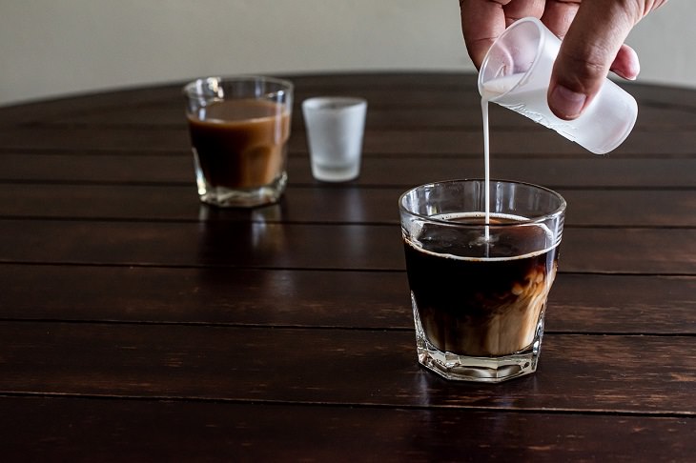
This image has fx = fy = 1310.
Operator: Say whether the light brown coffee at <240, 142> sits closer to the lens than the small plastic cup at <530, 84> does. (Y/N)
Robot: N
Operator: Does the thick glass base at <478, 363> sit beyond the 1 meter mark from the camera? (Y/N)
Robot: N
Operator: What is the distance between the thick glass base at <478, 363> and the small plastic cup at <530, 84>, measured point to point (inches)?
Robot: My estimate is 5.1 inches.
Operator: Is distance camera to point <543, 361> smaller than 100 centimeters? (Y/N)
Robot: Y
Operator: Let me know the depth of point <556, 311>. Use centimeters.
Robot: 66.7 centimeters from the camera.
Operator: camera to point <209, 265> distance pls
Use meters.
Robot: Point <209, 265> sits about 0.748 meters away.
